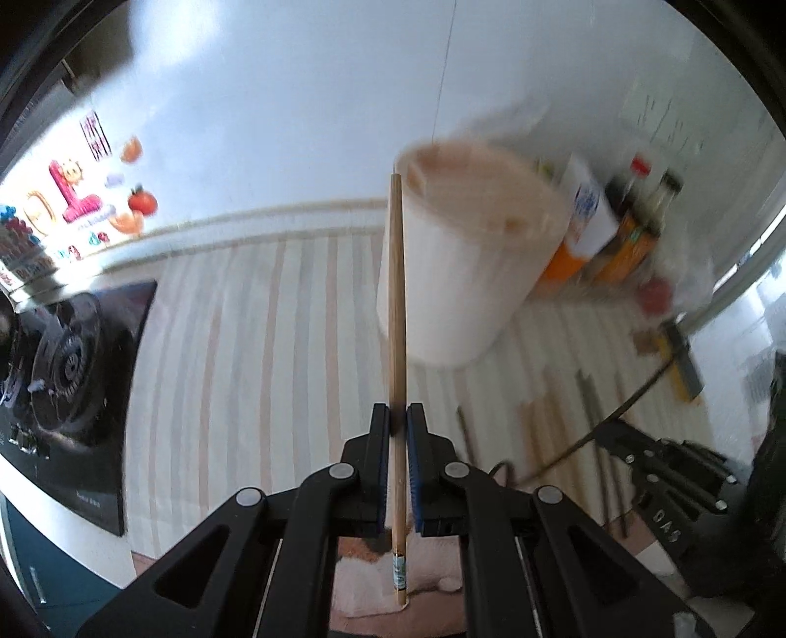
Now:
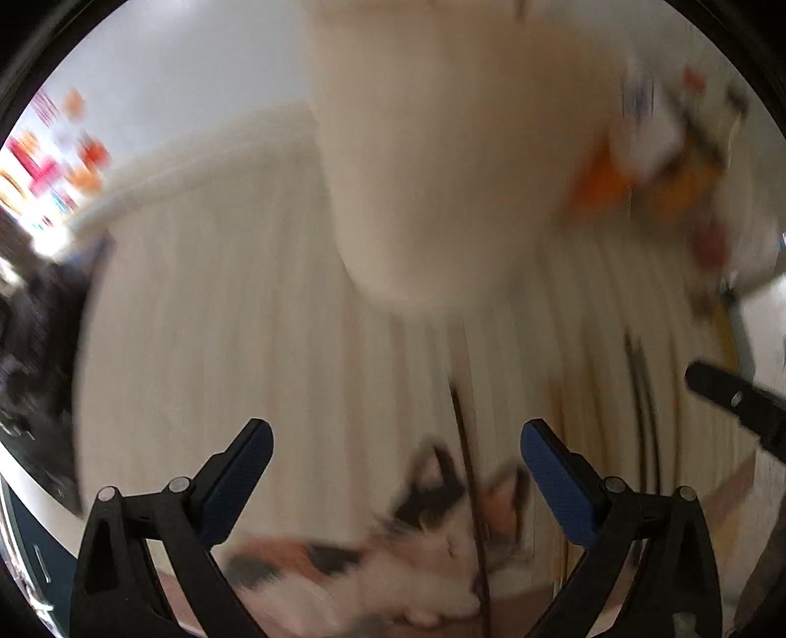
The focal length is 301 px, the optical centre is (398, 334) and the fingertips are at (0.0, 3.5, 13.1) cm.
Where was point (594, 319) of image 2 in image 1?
[554, 363]
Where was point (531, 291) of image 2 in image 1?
[508, 345]
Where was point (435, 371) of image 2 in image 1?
[447, 402]
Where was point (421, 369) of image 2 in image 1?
[438, 401]
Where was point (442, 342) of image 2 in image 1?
[449, 378]
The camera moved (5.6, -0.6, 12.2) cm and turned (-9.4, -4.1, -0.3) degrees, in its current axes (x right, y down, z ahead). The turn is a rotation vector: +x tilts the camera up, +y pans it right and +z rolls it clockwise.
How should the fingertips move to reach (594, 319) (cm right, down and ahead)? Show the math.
Match in image 1: (554, 363)
Lens distortion: too large to triangulate
Depth by eye ≈ 23.2 cm
Right of the camera ≈ 17.8 cm
Down from the camera ≈ -1.4 cm
From the fingertips = (right, down, depth) - fingertips = (17.8, -1.4, 23.2) - (0.0, 3.5, 13.1) = (17.8, -4.9, 10.1) cm
Between the fingers? no
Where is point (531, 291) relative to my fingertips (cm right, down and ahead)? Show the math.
Match in image 1: (508, 345)
Lens distortion: small
With the camera's turn undone = (508, 345) rotated by (9.4, 4.1, 0.3) degrees = (534, 296)
Disparity in y = 296 - 291 = 5 px, too small to triangulate
Depth by eye ≈ 23.4 cm
Right of the camera ≈ 11.2 cm
Down from the camera ≈ -3.6 cm
From the fingertips = (right, down, depth) - fingertips = (11.2, -3.6, 23.4) - (0.0, 3.5, 13.1) = (11.2, -7.1, 10.3) cm
Between the fingers? no
